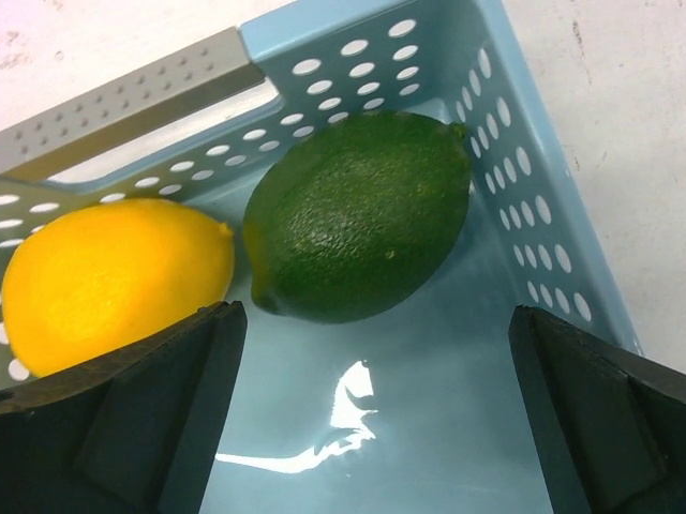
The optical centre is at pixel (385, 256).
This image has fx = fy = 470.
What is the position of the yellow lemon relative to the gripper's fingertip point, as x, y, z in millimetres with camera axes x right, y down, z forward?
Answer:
-81, -15, 0
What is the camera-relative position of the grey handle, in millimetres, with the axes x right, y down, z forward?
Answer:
-47, -49, 123
